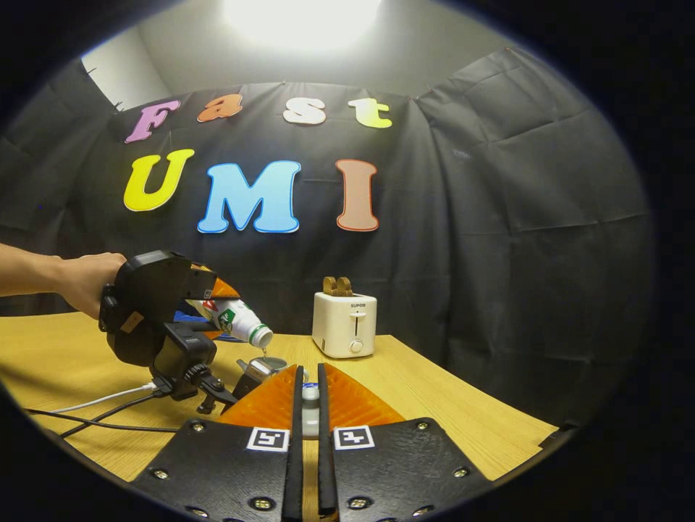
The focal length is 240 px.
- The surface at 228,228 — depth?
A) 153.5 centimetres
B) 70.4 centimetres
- B) 70.4 centimetres
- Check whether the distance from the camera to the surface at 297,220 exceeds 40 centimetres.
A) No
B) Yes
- B) Yes
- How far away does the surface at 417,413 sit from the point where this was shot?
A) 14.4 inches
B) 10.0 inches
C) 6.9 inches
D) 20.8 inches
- B) 10.0 inches
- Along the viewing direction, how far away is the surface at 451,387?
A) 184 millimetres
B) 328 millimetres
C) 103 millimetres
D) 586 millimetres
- B) 328 millimetres
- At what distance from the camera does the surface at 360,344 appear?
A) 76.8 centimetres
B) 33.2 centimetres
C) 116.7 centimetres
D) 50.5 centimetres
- D) 50.5 centimetres
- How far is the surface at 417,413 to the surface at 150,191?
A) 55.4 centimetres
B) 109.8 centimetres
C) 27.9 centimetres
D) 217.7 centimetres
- B) 109.8 centimetres
